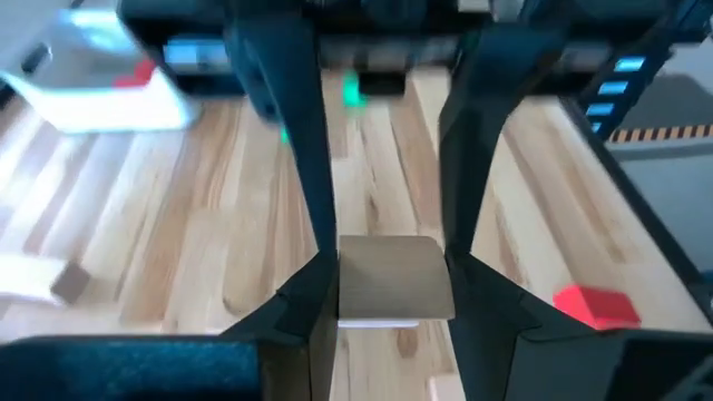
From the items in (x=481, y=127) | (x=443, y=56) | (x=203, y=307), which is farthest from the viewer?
(x=203, y=307)

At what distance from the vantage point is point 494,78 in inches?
4.53

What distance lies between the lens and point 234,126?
446mm

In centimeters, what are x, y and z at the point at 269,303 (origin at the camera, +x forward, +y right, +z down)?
(7.0, -1.7, 1.9)

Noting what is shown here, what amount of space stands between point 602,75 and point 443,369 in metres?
0.221

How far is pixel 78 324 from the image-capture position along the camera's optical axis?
0.967 feet

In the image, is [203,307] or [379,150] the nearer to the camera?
[203,307]

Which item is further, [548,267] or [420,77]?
[420,77]

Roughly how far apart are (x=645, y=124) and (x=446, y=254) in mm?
2158

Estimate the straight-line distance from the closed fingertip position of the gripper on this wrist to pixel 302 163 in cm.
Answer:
4.3

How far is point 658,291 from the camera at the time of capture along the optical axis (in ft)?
1.014

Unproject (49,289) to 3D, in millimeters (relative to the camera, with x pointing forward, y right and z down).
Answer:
(285, -246, 68)

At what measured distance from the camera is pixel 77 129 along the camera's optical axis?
17.29 inches

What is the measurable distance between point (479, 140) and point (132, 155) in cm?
42.7

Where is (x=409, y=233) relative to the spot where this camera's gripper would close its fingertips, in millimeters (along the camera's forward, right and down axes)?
(239, 39, 10)

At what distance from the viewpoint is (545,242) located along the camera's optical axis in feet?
1.115

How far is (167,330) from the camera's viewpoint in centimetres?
29.2

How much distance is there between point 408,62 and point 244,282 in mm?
248

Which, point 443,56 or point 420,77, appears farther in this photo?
point 420,77

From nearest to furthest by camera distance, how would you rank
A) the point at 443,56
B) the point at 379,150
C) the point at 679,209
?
the point at 443,56, the point at 379,150, the point at 679,209

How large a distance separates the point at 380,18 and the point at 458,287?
9.6cm

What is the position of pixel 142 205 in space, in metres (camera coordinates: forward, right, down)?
(0.371, -0.224, 0.002)

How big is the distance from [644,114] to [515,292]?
223.8cm

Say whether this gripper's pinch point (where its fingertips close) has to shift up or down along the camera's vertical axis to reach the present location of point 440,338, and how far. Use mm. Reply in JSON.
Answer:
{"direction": "down", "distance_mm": 88}

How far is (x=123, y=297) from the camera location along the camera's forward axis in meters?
0.309

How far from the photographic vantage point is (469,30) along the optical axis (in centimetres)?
12.9

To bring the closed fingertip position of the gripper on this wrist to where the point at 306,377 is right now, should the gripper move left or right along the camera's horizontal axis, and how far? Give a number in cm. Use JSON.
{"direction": "left", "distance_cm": 1.9}
